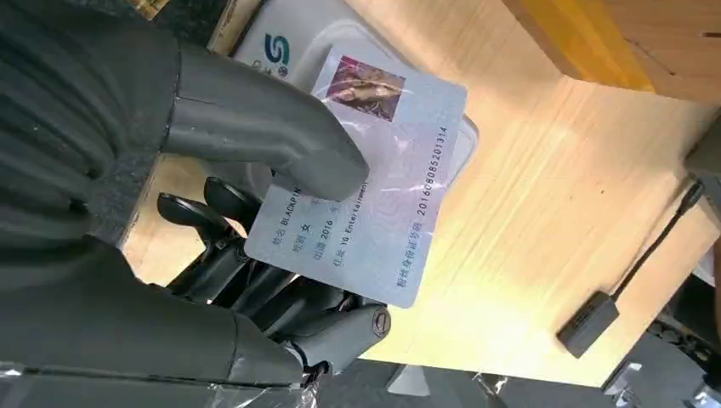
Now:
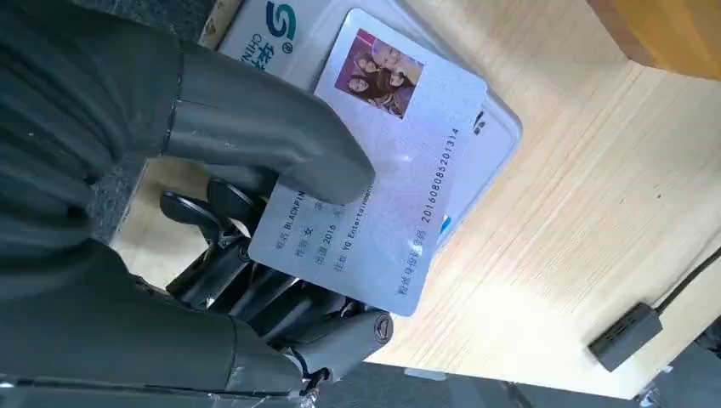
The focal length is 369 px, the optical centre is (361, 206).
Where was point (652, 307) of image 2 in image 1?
[609, 294]
